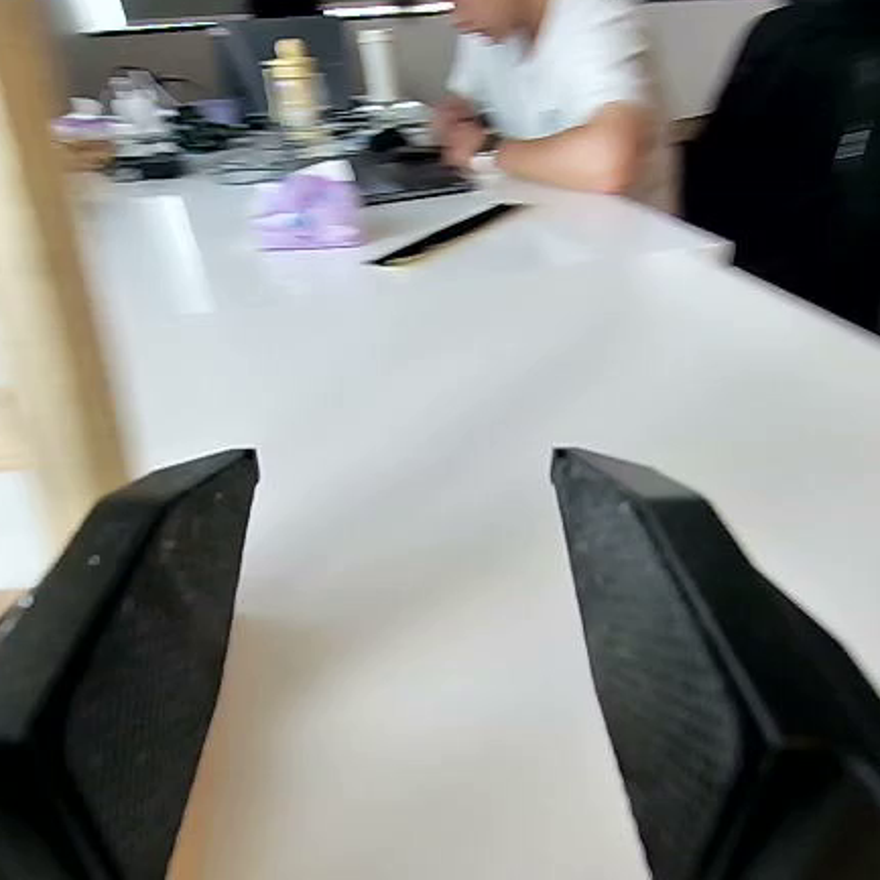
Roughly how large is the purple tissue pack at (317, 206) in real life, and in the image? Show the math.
True size ~ 12.0 cm
Opposite edges: (253, 213), (358, 202)
Apparent size = sqrt((358 - 253)**2 + (213 - 202)**2) = 106 px
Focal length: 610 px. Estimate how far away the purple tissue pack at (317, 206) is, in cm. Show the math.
Depth = focal length * true size / apparent size = 610 * 12.0 / 106 = 69.1 cm
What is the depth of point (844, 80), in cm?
102.2
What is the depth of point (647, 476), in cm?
8.1
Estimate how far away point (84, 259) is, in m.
0.160
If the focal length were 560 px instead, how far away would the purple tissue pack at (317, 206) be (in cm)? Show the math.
Depth = focal length * true size / apparent size = 560 * 12.0 / 106 = 63.4 cm
